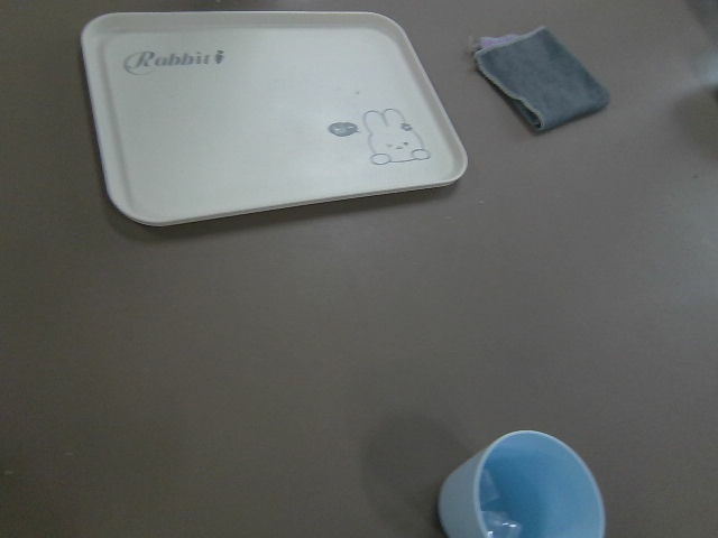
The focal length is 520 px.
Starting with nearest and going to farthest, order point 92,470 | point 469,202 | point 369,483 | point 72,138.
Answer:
point 92,470 → point 369,483 → point 72,138 → point 469,202

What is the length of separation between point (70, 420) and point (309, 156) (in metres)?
0.270

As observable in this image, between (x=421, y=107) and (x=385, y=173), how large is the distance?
9.7cm

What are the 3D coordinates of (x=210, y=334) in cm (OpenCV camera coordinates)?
(-10.4, 4.4, 36.4)

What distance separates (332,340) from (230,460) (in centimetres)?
10.7

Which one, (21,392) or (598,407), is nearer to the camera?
(21,392)

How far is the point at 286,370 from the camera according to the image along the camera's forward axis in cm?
36.5

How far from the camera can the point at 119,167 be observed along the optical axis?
40.3 cm

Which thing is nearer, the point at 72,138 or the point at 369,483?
the point at 369,483

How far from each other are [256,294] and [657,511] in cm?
33.7

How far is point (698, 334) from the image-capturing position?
468 mm

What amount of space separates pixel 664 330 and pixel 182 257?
413 mm

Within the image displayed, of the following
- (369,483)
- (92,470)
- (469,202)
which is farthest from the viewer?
(469,202)

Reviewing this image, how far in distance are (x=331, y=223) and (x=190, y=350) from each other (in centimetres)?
15.0

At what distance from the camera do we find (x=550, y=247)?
1.555 ft

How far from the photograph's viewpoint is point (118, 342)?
0.347 metres

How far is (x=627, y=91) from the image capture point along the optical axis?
0.609 m

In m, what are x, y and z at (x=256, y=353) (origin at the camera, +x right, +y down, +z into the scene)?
(-0.072, 0.057, 0.366)

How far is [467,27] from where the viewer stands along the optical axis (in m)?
0.593

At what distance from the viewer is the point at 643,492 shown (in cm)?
38.7

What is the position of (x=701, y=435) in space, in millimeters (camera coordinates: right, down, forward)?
(278, 133, 421)

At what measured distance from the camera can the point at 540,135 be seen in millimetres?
539

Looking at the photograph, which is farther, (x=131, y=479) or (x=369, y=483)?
(x=369, y=483)
